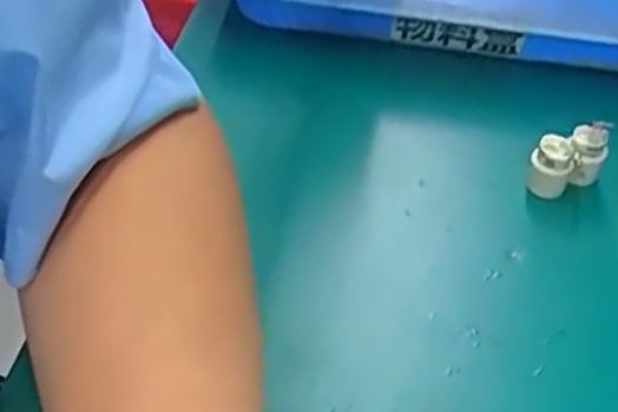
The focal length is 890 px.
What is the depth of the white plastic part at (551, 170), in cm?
44.9
